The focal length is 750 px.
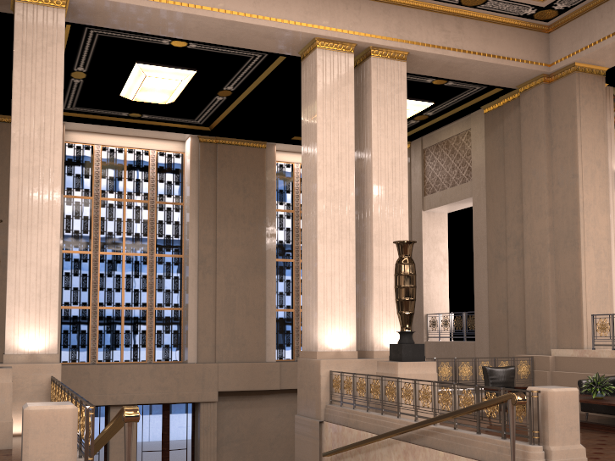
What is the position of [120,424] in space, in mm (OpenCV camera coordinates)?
(-1590, 1654, 6240)

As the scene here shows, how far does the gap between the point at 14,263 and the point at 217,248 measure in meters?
8.35

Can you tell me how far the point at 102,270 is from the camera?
18.1 metres

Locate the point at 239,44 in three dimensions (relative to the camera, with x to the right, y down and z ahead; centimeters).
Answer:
(-118, -319, 1308)

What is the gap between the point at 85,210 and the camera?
715 inches

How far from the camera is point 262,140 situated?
19.3 metres

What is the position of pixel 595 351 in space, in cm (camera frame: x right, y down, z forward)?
(494, 208, 1277)

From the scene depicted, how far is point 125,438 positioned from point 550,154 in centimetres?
1107

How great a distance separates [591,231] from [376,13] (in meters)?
5.52

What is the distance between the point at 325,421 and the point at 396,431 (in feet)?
8.69

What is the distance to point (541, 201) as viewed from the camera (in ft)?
47.3

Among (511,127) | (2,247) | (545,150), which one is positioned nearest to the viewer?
(545,150)

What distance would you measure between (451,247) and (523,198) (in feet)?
23.9

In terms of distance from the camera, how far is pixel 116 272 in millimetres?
18253

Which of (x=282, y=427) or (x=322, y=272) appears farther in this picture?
(x=282, y=427)

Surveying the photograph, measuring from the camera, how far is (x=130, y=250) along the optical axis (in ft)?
60.5

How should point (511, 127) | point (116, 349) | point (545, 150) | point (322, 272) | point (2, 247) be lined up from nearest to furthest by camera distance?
point (322, 272) → point (545, 150) → point (511, 127) → point (2, 247) → point (116, 349)

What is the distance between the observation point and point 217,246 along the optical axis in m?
18.6

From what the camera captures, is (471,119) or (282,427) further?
(282,427)

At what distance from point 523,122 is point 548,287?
3.39 metres

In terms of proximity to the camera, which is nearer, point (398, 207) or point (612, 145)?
point (398, 207)

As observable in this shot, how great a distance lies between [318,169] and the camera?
12543 mm

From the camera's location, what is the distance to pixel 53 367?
10.3 m
